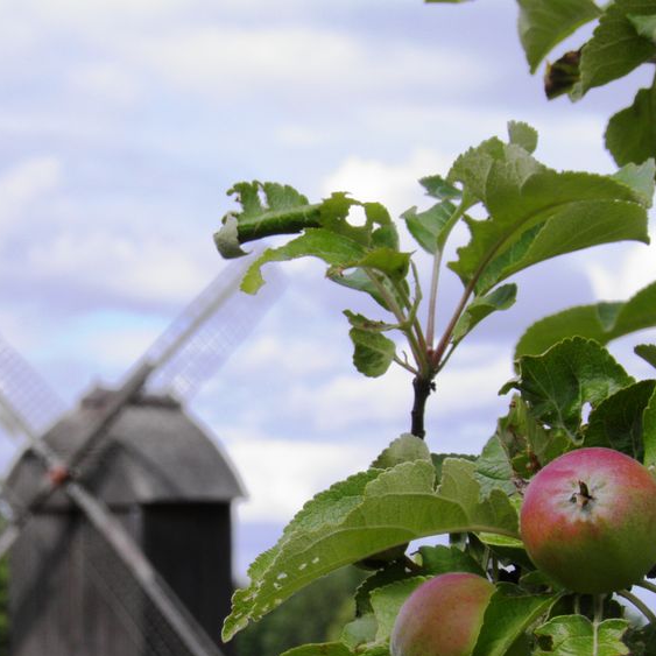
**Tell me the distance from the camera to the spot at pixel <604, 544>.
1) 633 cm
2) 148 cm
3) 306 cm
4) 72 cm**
4) 72 cm

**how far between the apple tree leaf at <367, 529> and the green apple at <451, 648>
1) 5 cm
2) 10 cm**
1) 5 cm

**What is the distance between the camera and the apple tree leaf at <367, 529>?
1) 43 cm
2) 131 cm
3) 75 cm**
3) 75 cm

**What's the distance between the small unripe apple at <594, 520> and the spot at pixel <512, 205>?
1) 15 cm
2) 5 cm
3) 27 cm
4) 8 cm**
1) 15 cm

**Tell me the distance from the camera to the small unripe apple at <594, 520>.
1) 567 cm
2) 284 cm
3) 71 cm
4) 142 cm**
3) 71 cm

